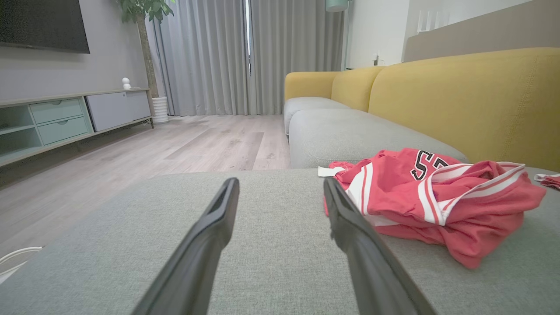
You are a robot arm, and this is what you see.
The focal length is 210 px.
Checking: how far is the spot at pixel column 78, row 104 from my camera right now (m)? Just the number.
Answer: 1.69
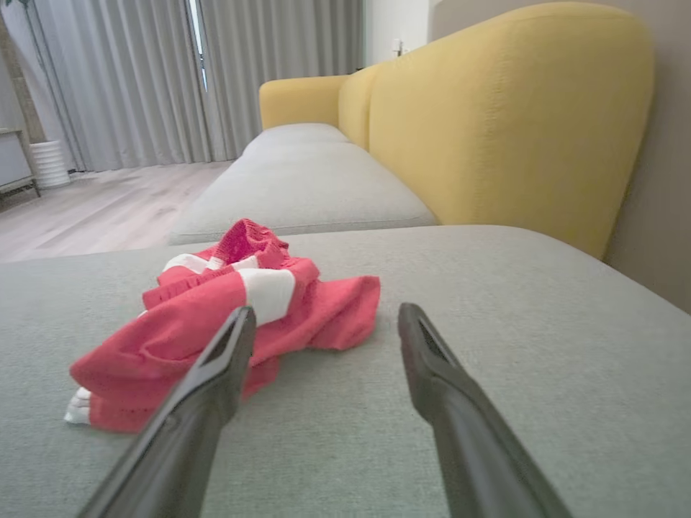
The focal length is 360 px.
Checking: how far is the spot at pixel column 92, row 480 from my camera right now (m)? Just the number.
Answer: 0.18
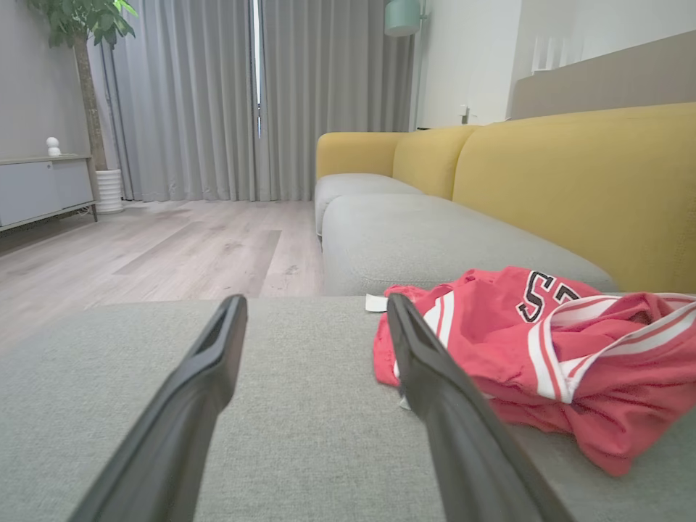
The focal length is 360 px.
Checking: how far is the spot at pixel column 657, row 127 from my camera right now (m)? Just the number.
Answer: 0.75
